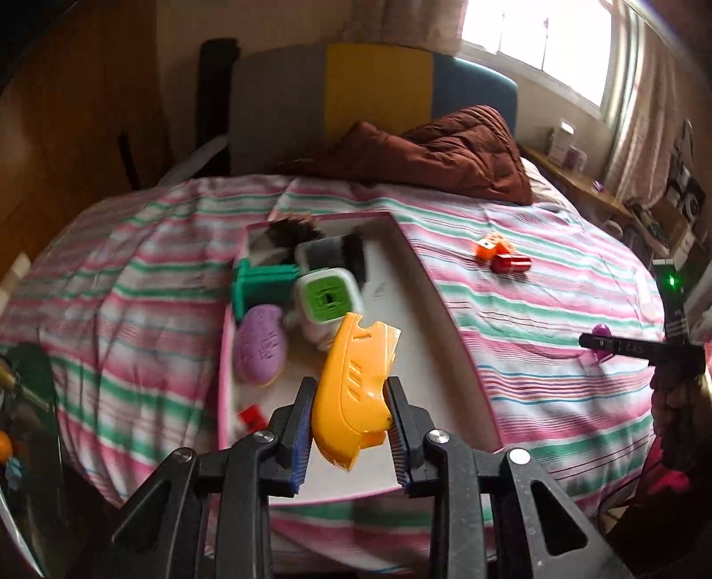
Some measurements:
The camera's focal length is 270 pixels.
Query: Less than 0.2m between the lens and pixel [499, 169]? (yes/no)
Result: no
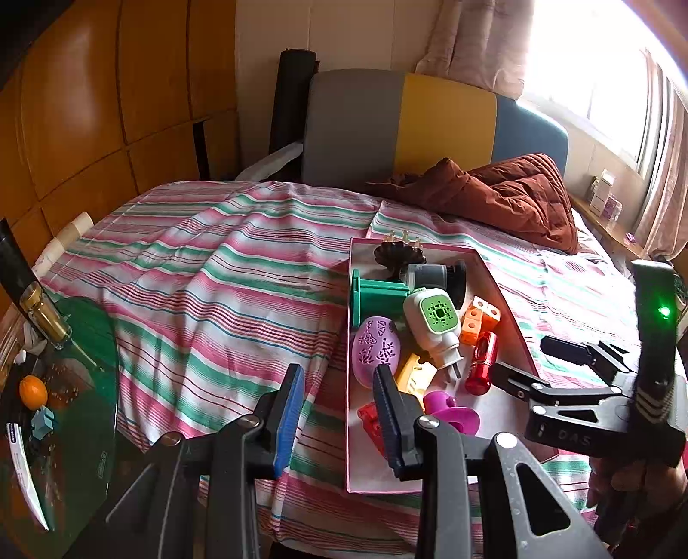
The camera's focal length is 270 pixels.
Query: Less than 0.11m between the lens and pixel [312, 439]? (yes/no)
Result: no
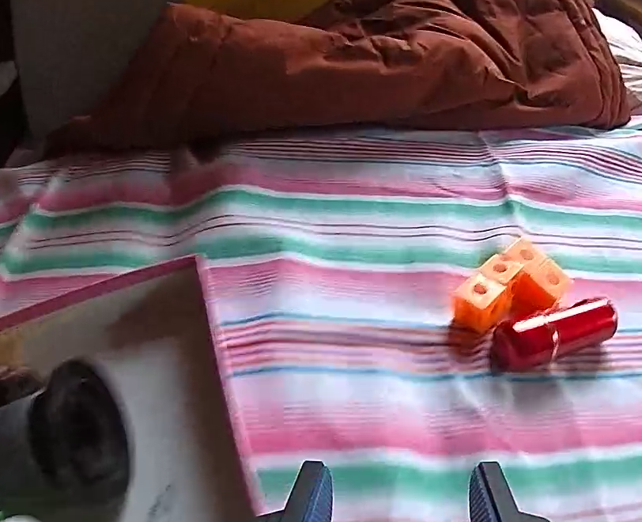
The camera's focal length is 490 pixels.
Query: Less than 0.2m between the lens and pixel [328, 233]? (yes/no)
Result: no
